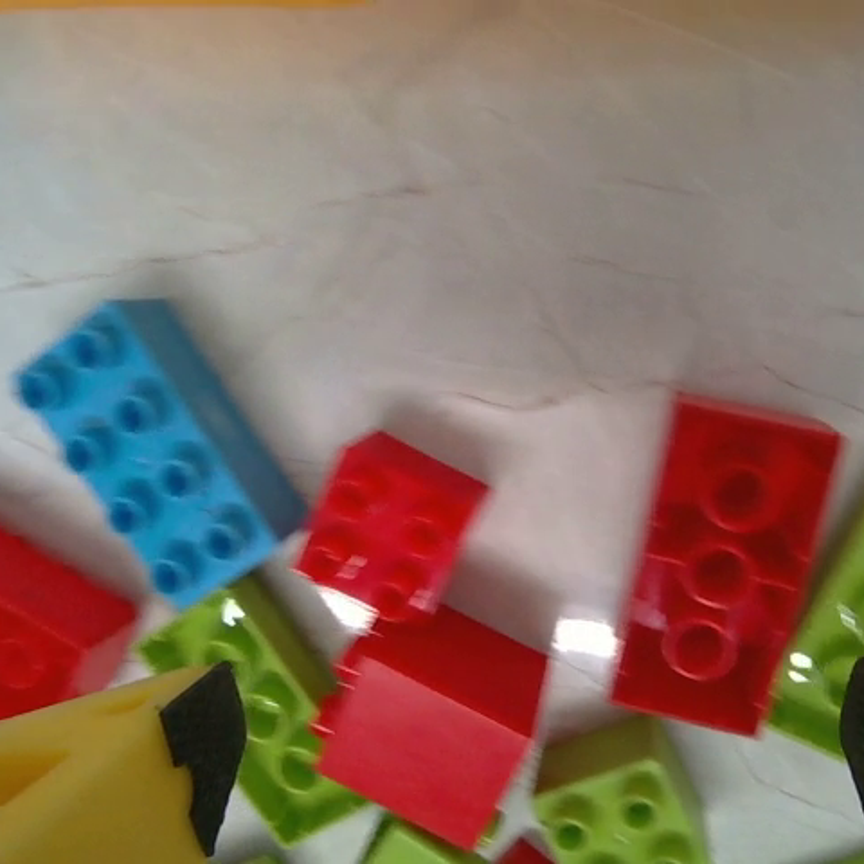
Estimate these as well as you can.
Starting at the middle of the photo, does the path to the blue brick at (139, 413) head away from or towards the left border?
towards
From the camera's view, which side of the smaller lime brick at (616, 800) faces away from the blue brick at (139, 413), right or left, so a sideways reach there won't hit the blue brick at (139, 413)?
right
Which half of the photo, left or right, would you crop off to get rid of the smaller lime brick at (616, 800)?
right
